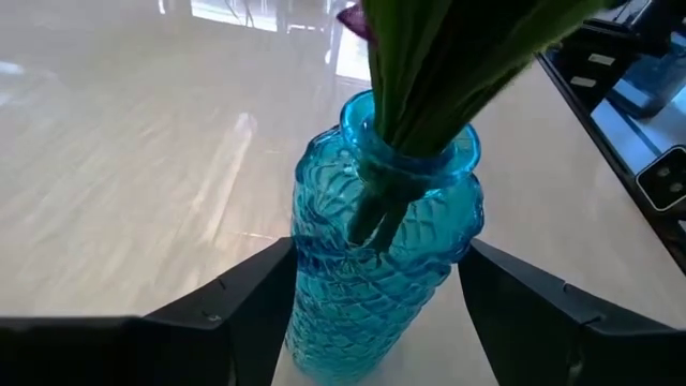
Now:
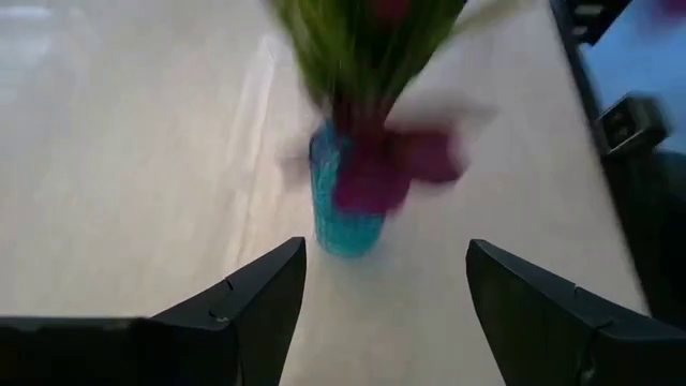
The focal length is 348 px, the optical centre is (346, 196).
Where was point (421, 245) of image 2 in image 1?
[462, 309]
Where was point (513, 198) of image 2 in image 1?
[564, 256]
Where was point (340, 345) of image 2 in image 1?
out of view
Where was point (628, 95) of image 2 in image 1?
[673, 147]
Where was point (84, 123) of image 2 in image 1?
[5, 122]
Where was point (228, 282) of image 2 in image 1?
on the gripper
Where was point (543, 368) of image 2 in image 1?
on the gripper
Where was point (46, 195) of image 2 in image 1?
out of view
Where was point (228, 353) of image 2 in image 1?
on the gripper
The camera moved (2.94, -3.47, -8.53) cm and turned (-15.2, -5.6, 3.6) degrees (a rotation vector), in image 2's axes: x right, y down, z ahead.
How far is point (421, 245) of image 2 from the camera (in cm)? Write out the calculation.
In image 1: (462, 309)
Lens distortion: small
Without the rotation = (462, 309) rotated by (15.2, 5.6, -3.6) degrees = (499, 207)
Disparity in x = 499 - 421 = 78 px
Pixels from centre = 499 - 346 = 153 px
Depth = (focal length × move right - pixels from centre × move ahead) / disparity = (348 × 2.94 - 153 × (-8.53)) / 78 = (1023.12 - (-1305.09)) / 78 = 2328.21 / 78 = 29.8 cm
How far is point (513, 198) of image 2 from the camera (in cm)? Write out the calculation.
In image 1: (564, 256)
Lens distortion: small
Without the rotation = (564, 256) rotated by (15.2, 5.6, -3.6) degrees = (614, 148)
Disparity in x = 614 - 513 = 101 px
Pixels from centre = 614 - 346 = 268 px
Depth = (focal length × move right - pixels from centre × move ahead) / disparity = (348 × 2.94 - 268 × (-8.53)) / 101 = (1023.12 - (-2286.04)) / 101 = 3309.16 / 101 = 32.8 cm
